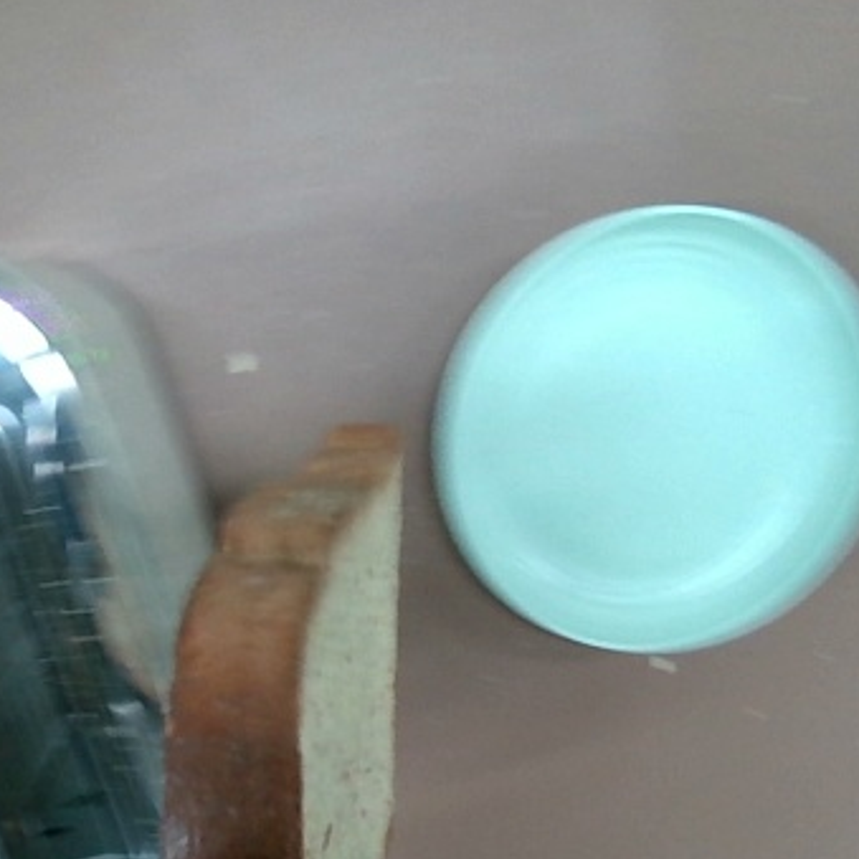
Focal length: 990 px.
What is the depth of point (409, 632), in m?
0.480
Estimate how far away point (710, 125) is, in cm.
42.4
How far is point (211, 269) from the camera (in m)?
0.431
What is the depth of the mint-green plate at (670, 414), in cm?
44.7
